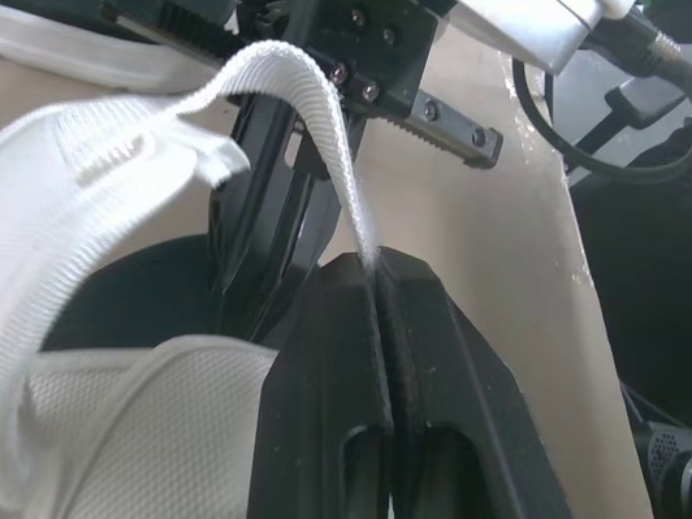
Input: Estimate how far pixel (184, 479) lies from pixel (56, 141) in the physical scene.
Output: 56 mm
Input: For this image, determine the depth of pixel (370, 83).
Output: 126 mm
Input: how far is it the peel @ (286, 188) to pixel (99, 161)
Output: not in the image
